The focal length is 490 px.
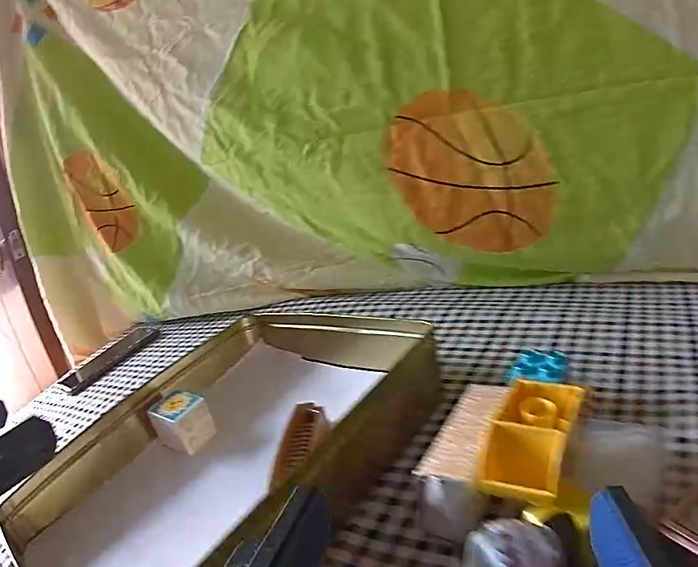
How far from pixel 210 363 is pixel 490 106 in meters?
0.324

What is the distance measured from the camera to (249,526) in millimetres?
180

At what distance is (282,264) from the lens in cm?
57.3

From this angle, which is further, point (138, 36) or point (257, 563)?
point (138, 36)

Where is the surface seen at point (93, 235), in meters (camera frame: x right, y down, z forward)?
(-0.383, -0.085, 0.649)

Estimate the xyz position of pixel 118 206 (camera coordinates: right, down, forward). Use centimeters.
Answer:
(-32.7, -11.7, 62.1)

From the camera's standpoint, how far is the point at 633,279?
400 mm

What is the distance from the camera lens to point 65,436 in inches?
16.81

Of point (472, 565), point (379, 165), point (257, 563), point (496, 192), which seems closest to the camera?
point (257, 563)

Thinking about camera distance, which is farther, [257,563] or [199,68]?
[199,68]

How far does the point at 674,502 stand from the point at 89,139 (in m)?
0.748

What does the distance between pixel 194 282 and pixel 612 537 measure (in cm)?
60.4

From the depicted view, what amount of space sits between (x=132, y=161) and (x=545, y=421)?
60.1 centimetres

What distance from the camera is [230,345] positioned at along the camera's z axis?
417 millimetres

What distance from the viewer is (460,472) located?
0.613ft

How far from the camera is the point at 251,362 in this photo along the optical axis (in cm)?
41.7

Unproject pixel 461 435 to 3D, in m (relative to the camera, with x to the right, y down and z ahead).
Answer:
(0.051, 0.071, 0.213)

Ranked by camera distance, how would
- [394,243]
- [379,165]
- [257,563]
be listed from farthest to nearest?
1. [394,243]
2. [379,165]
3. [257,563]

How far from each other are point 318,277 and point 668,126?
0.401m

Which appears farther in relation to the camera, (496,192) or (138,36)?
(138,36)

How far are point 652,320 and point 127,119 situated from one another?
2.141 ft

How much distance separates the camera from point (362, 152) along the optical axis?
1.492 feet

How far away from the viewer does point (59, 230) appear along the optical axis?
2.302ft
